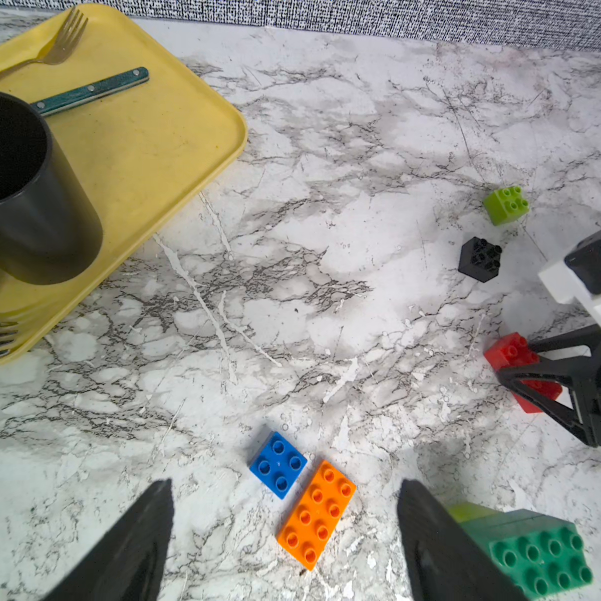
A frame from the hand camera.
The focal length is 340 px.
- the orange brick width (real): 32 millimeters
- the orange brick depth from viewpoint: 241 millimeters
